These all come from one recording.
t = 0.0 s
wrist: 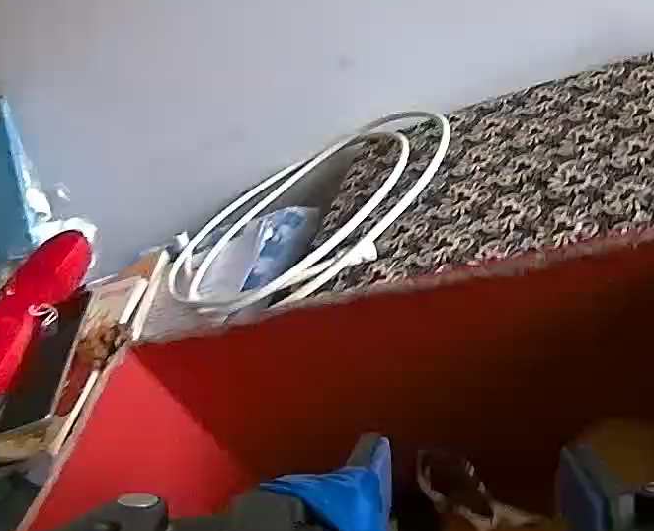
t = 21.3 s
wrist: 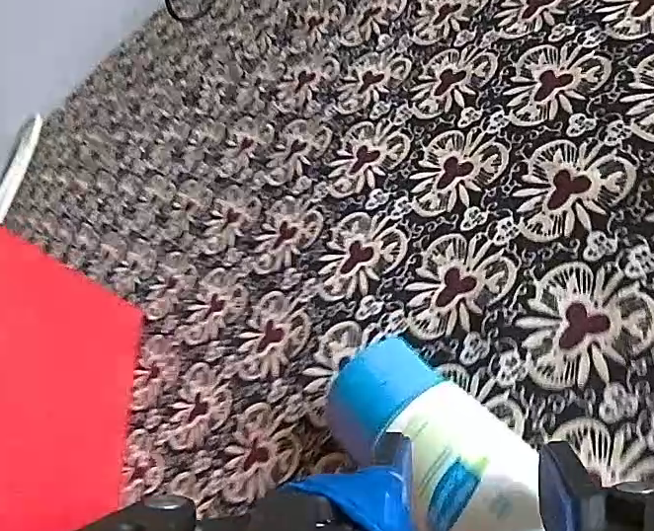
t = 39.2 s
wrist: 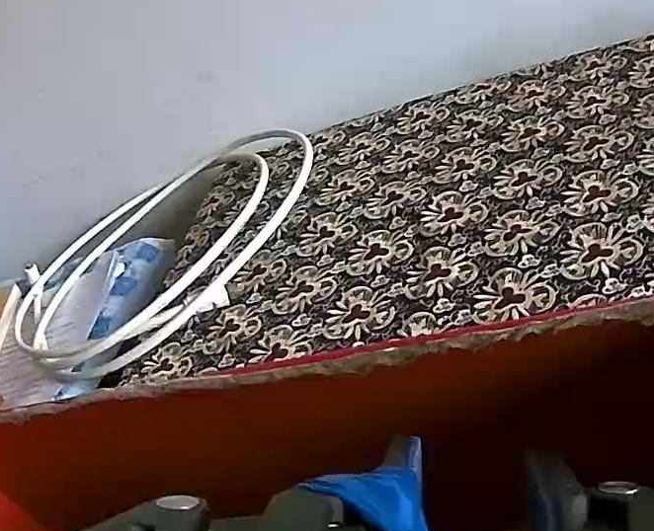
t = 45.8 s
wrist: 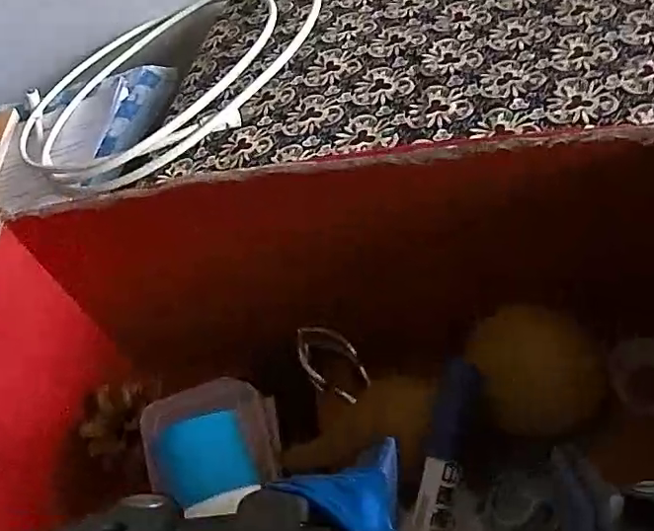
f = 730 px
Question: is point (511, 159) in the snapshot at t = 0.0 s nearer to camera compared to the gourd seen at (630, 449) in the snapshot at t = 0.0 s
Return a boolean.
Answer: False

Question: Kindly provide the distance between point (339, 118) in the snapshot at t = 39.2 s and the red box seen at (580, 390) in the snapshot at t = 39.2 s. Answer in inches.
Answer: 18.0

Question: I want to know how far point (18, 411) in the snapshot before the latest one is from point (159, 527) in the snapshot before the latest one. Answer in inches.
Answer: 6.7

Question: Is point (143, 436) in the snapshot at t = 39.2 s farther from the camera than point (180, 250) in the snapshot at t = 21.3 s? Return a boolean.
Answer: False

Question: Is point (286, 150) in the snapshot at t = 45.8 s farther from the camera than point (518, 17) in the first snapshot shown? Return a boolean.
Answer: False

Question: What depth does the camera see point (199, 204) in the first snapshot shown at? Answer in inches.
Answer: 32.4

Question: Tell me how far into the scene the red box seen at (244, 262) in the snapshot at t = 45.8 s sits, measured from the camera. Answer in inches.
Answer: 11.4

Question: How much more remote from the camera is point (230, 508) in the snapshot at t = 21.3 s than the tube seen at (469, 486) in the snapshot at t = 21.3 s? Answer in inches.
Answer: 4.2

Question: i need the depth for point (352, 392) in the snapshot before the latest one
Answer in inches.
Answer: 7.2

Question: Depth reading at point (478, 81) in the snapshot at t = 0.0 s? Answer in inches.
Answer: 24.5

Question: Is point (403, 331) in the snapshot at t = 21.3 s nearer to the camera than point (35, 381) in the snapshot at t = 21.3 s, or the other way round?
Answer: point (403, 331) in the snapshot at t = 21.3 s

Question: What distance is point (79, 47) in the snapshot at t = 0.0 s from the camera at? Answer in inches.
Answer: 28.9

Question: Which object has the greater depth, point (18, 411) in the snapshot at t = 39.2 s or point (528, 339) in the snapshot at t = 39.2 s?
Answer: point (18, 411) in the snapshot at t = 39.2 s

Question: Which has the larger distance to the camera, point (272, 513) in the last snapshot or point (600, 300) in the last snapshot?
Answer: point (600, 300) in the last snapshot

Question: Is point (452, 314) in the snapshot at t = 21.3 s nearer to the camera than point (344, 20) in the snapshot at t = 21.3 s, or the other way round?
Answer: point (452, 314) in the snapshot at t = 21.3 s

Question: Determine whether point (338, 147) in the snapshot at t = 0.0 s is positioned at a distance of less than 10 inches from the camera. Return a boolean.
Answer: False

